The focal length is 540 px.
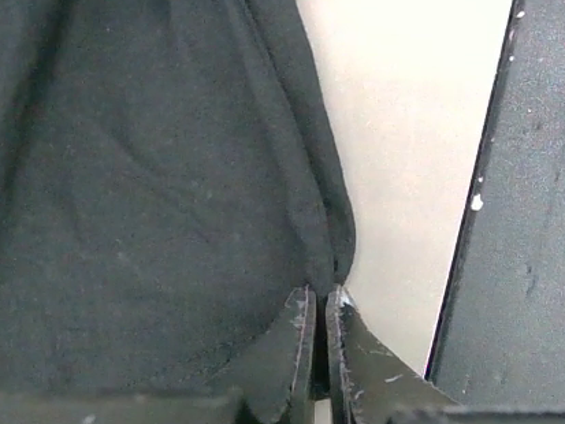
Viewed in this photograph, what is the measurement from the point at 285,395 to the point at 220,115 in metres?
0.106

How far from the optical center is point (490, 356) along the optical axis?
13.7 cm

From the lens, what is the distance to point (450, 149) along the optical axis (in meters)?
0.146

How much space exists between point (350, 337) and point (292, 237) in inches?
2.19

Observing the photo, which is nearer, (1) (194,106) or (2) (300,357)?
(2) (300,357)

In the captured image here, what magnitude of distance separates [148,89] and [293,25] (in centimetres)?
4.9

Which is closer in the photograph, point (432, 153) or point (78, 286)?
point (432, 153)

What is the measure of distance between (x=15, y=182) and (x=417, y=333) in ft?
0.443

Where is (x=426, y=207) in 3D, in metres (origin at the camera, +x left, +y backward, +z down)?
(-0.040, -0.147, -0.001)

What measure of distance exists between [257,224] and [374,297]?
40 mm

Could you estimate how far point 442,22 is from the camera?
0.488 ft

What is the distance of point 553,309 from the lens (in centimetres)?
13.2

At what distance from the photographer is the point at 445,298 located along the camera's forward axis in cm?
14.3

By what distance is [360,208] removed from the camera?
15.3cm

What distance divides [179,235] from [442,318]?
81 millimetres

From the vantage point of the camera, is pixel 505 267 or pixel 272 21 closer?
pixel 505 267

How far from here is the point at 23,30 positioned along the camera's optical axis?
0.579 feet

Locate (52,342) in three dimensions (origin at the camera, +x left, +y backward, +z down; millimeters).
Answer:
(72, -171, 41)

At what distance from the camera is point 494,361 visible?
0.136 metres

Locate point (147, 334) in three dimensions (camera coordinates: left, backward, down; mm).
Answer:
(41, -164, 37)

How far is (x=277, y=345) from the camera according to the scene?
0.099 m

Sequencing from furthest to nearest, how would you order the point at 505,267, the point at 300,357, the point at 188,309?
1. the point at 188,309
2. the point at 505,267
3. the point at 300,357

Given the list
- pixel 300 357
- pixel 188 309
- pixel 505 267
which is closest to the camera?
pixel 300 357
